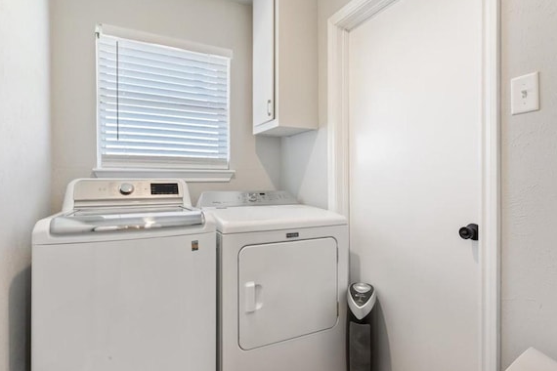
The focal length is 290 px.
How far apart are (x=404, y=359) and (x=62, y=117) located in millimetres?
2309

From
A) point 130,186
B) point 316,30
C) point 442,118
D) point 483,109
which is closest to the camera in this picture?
point 483,109

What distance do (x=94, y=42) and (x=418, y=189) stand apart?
206 cm

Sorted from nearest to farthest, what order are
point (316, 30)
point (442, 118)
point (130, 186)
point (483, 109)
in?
point (483, 109) < point (442, 118) < point (130, 186) < point (316, 30)

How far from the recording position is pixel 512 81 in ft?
3.14

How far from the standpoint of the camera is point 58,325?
1.00m

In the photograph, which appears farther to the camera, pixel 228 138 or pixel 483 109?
pixel 228 138

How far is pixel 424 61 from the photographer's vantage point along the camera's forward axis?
1.34 m

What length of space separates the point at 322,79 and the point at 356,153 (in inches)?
21.3

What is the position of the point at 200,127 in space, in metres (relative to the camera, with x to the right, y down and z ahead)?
(-0.57, -0.43, 2.09)

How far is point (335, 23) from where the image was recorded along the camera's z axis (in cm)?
174

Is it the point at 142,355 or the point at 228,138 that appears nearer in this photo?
the point at 142,355

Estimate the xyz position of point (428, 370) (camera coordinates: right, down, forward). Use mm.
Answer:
(677, 838, 1338)

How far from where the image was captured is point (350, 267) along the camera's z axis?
1.80 m

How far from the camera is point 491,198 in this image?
3.32 feet

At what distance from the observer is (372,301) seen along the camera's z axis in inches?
57.1

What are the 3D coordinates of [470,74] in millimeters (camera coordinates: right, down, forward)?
(755, -438, 1161)

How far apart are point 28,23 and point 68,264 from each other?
1.07 metres

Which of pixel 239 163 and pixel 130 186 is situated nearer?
pixel 130 186

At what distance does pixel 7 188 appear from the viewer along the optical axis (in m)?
0.97

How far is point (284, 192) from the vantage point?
6.94 ft

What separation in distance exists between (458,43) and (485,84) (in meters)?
0.29

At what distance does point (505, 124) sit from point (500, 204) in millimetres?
267
